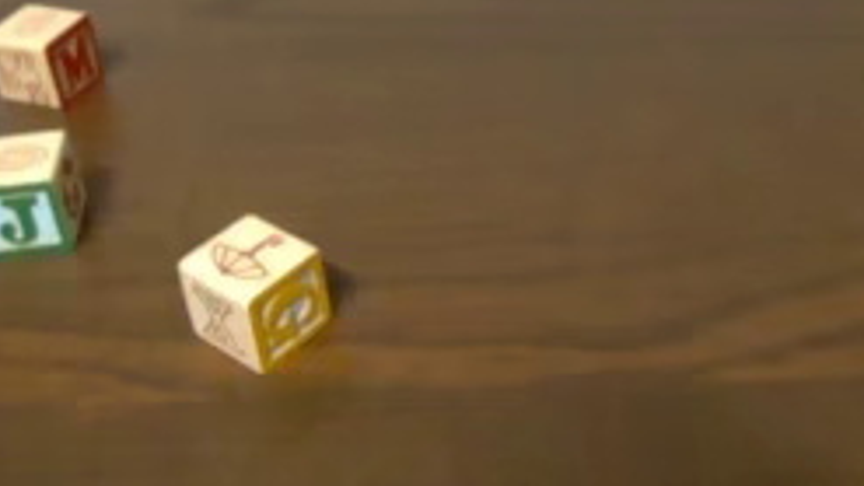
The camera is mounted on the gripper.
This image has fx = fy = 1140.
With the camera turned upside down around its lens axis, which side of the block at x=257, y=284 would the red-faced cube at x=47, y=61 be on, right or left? Right
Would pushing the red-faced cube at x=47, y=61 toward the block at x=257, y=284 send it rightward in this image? Yes
